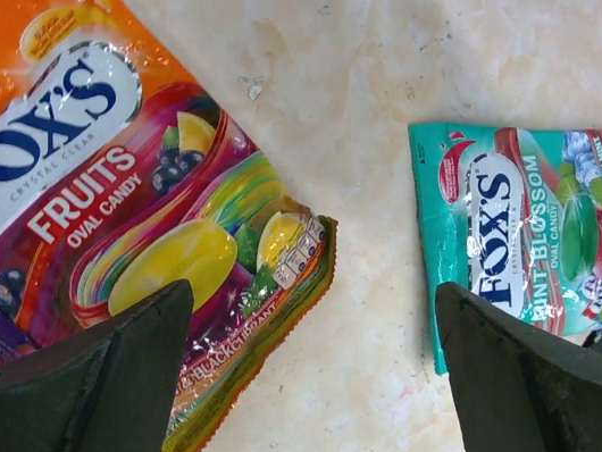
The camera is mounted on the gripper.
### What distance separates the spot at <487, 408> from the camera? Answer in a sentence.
Seen from the camera, the spot at <487, 408> lies at a depth of 10.3 centimetres.

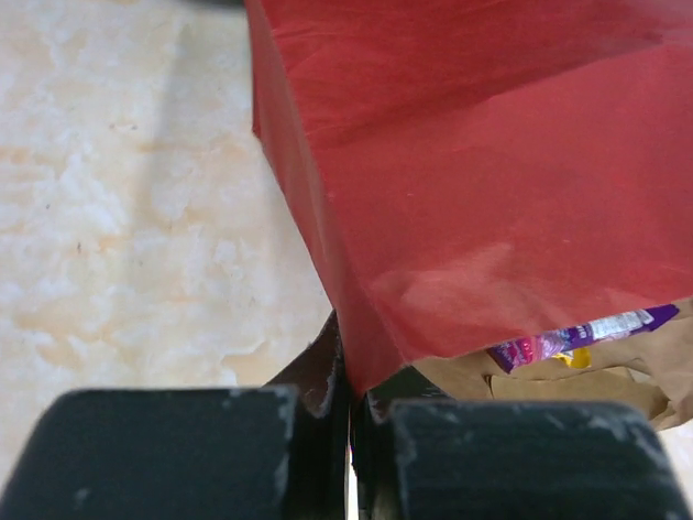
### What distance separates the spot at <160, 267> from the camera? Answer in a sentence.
Seen from the camera, the spot at <160, 267> lies at a depth of 27.8 centimetres.

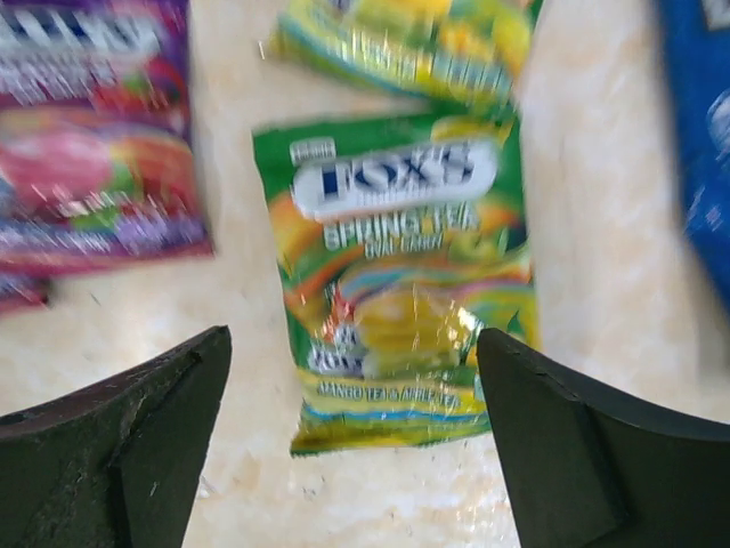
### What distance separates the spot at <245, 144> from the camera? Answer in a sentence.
Seen from the camera, the spot at <245, 144> lies at a depth of 24.8 centimetres.

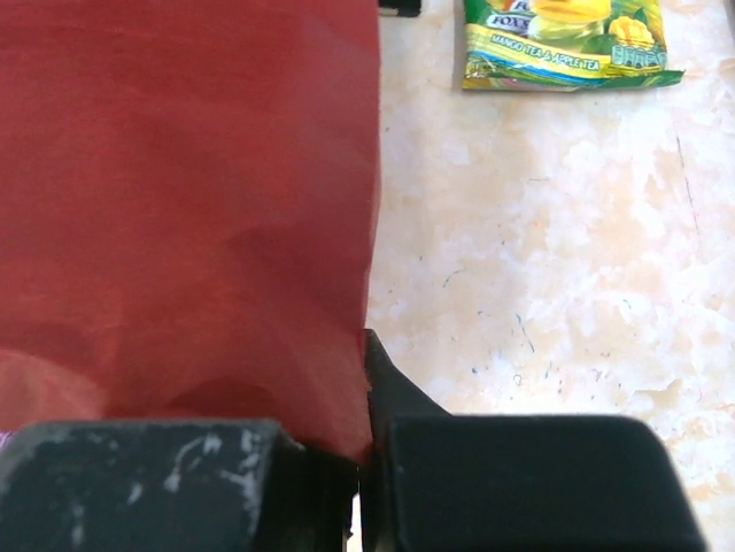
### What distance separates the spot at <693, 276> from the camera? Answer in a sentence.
Seen from the camera, the spot at <693, 276> lies at a depth of 27.6 centimetres.

